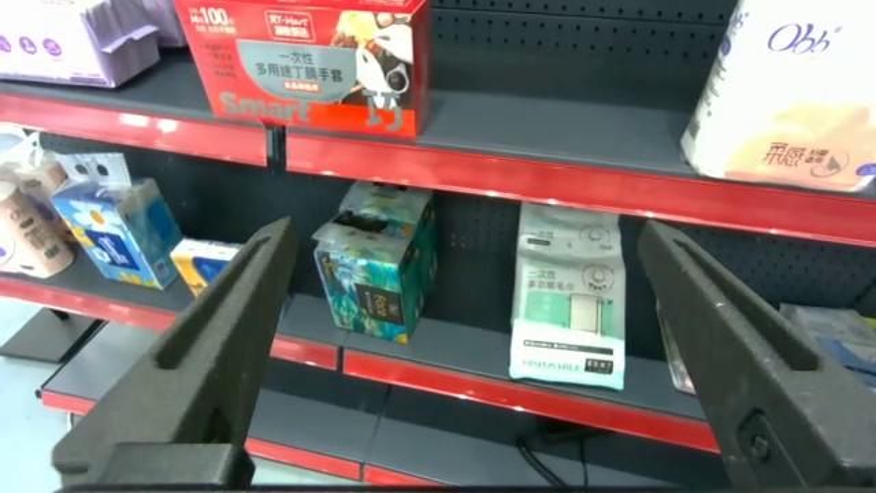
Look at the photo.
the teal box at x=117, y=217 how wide 15.7 cm
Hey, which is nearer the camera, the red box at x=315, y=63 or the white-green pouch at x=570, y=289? the red box
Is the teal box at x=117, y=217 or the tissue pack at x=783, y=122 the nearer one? the tissue pack
